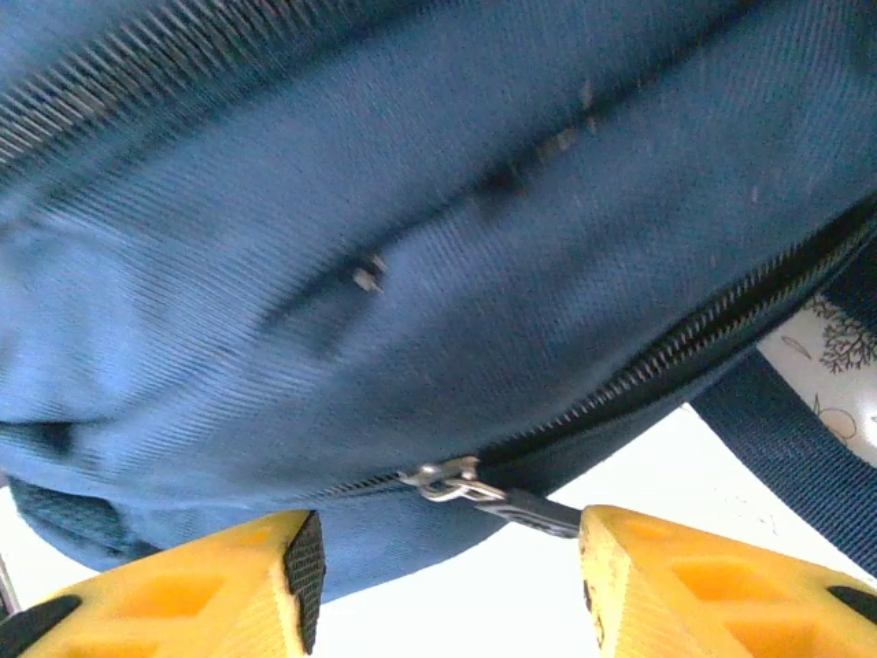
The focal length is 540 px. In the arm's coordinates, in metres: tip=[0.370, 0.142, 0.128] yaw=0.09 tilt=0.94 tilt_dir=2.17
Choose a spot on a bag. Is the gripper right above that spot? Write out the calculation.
Bag: pixel (333, 246)
Where the gripper would land: (513, 528)
Gap right in the picture ≈ 0.004 m
Gap up in the picture ≈ 0.040 m
Picture right, in the arm's axes = (cos(yaw), sin(yaw)) = (cos(0.09), sin(0.09)) = (0.996, 0.090)
Picture up, in the arm's axes = (-sin(yaw), cos(yaw)) = (-0.090, 0.996)
Move = gap right × picture right + gap up × picture up = 0.004 × (0.996, 0.090) + 0.040 × (-0.090, 0.996) = (0.000, 0.040) m
Goal = tip + move = (0.370, 0.142) + (0.000, 0.040) = (0.370, 0.182) m
Distance to move = √(0.000² + 0.040²) = 0.040 m
Lined up (within 0.02 m)? 0.040 ≥ 0.02, so no
